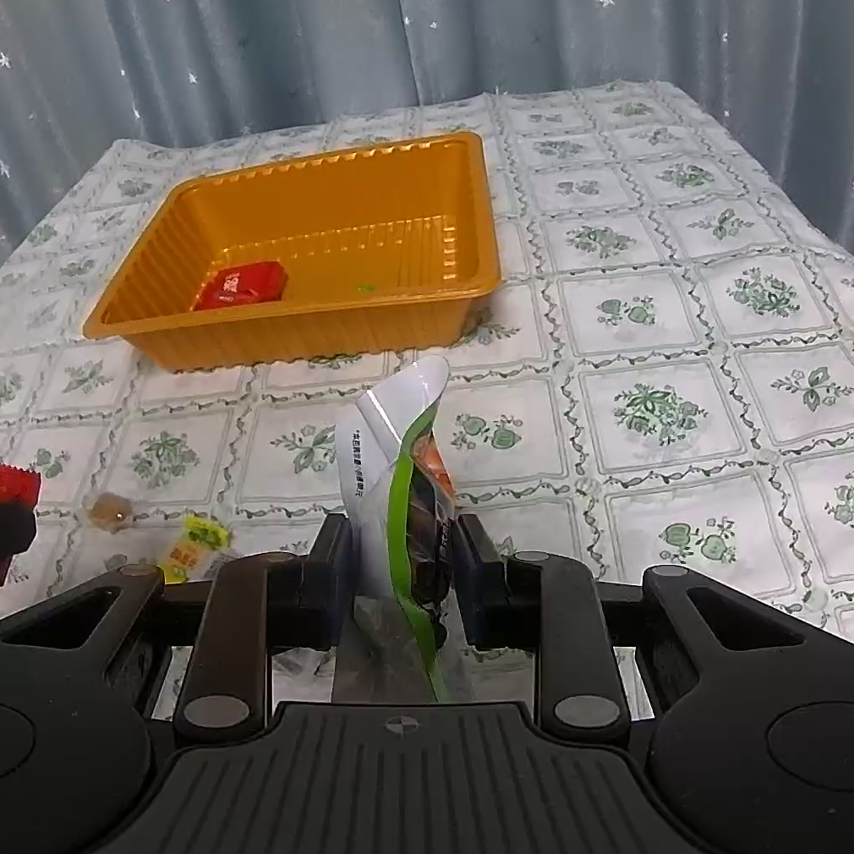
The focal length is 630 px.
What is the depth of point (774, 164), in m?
0.838
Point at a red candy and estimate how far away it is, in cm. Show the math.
Position in the image: (254, 283)
Edge pixels: (202, 290), (286, 278)
Size in pixels = √((286 − 202)² + (290 − 278)²) = 85 px
Actual size ≈ 6.7 cm
Distance from the camera = focal length × actual size / size in pixels = 630 × 6.7 / 85 = 49.7 cm
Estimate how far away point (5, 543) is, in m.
0.173
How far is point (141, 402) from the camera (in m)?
0.426
